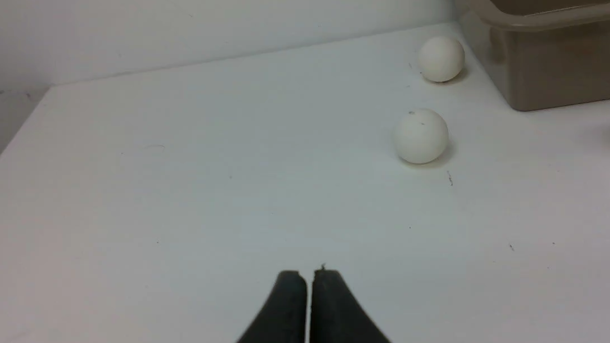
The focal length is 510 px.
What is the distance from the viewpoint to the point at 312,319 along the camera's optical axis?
0.335ft

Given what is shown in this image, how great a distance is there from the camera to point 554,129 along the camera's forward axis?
392 mm

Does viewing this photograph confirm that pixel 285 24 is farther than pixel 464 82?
Yes

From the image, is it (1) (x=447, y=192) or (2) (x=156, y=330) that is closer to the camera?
(2) (x=156, y=330)

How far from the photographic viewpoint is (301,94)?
491 millimetres

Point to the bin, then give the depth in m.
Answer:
(570, 68), 0.375 m

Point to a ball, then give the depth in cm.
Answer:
[420, 136], 35.8 cm

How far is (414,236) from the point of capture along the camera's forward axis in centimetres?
32.6

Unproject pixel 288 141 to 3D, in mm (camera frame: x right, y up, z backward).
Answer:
(-14, 25, -430)

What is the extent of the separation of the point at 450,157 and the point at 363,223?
0.093m

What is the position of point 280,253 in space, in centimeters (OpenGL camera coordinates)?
(-1.6, -5.4, -33.1)

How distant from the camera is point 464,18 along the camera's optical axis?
19.67 inches

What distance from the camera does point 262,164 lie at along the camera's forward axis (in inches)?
16.19

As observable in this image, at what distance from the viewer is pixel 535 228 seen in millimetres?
317

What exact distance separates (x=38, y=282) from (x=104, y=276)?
0.047 m

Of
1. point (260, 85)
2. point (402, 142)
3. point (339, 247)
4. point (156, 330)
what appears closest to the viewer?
point (156, 330)

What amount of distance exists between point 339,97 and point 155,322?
0.267m

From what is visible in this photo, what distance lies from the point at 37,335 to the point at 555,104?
404mm

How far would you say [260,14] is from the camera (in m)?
0.546
